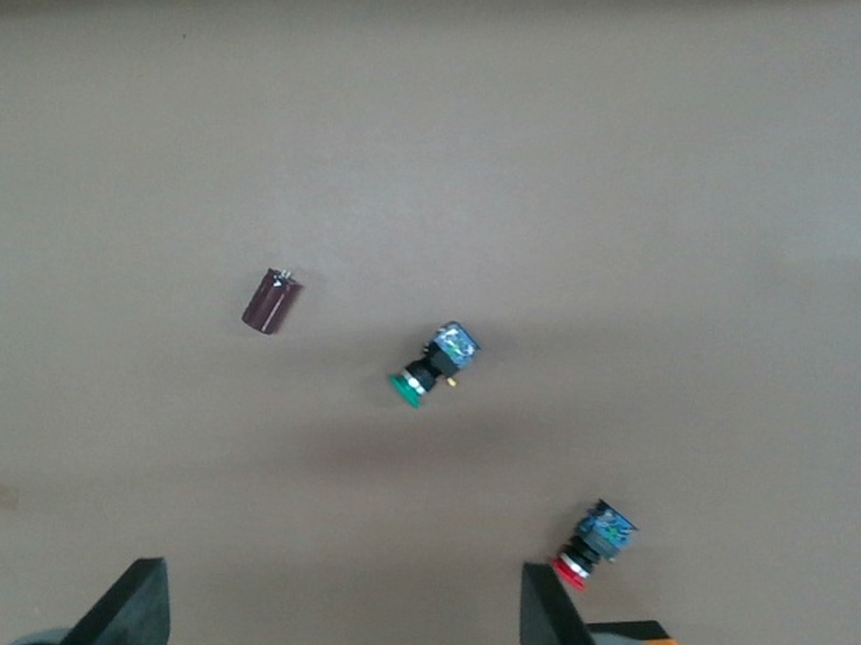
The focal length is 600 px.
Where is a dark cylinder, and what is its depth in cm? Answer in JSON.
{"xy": [277, 292], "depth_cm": 51.2}
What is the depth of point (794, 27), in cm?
50.2
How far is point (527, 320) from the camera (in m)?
0.537
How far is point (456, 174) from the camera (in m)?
0.520
